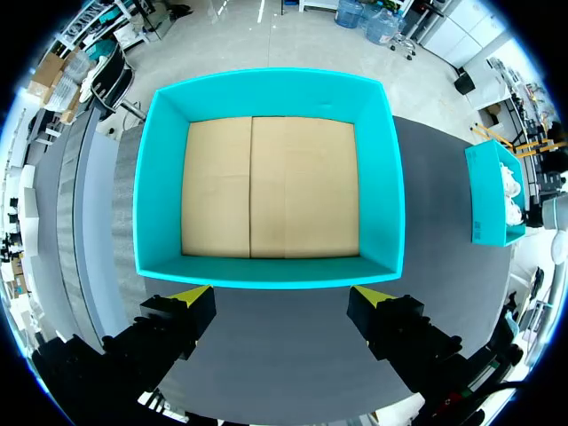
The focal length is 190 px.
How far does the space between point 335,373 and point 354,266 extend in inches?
13.25

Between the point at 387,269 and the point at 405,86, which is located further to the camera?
the point at 405,86

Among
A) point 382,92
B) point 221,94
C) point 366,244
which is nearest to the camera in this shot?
point 382,92

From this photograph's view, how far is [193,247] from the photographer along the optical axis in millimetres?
339

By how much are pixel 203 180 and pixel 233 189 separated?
0.07 metres

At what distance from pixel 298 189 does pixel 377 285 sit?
0.26 m

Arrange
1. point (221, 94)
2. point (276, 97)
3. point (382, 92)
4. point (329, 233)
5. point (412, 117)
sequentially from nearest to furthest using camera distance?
point (382, 92), point (221, 94), point (276, 97), point (329, 233), point (412, 117)

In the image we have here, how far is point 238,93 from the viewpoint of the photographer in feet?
0.86

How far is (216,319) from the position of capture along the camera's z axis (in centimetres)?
34.3

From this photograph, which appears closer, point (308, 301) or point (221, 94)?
point (221, 94)

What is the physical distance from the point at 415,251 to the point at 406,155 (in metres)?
0.22

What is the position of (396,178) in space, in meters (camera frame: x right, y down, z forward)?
(0.152, -0.052, 0.214)

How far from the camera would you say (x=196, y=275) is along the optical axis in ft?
0.71

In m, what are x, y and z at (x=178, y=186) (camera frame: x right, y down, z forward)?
(-0.205, -0.061, 0.327)

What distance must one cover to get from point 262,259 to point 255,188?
0.431 ft

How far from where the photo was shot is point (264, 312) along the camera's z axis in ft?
1.13

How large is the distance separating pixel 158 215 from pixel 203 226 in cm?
9.7

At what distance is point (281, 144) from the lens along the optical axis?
0.34 meters

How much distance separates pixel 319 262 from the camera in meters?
0.31

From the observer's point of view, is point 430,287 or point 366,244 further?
point 430,287

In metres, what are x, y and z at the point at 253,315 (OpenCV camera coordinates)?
(-0.060, 0.200, 0.344)

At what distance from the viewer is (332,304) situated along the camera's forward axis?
1.136 feet

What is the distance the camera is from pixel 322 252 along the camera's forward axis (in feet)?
1.13
